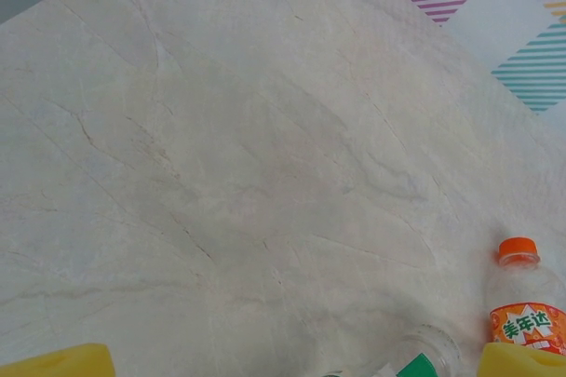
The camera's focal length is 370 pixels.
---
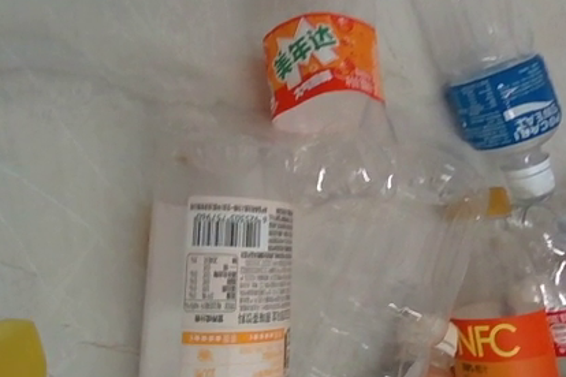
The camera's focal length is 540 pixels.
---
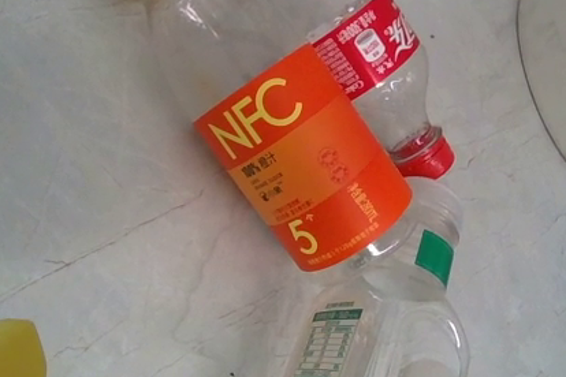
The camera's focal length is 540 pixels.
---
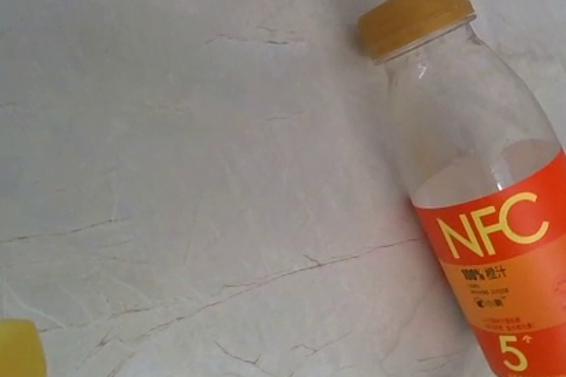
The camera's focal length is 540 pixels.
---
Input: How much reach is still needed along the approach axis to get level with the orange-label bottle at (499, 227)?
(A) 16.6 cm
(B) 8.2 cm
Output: (B)
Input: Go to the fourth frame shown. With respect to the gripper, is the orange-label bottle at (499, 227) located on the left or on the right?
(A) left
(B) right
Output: (B)
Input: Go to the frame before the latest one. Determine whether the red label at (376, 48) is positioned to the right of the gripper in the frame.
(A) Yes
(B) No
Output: (A)
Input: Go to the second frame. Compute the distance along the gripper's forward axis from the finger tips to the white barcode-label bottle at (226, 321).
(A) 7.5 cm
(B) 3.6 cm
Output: (A)
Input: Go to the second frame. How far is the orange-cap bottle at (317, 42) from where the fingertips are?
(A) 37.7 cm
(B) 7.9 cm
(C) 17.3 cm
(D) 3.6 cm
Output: (C)
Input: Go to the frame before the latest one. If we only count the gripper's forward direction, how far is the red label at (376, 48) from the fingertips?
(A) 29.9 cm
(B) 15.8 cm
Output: (B)
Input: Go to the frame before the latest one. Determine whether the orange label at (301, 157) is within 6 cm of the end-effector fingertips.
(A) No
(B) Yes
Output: (A)
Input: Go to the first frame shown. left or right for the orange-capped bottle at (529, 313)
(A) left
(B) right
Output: (B)
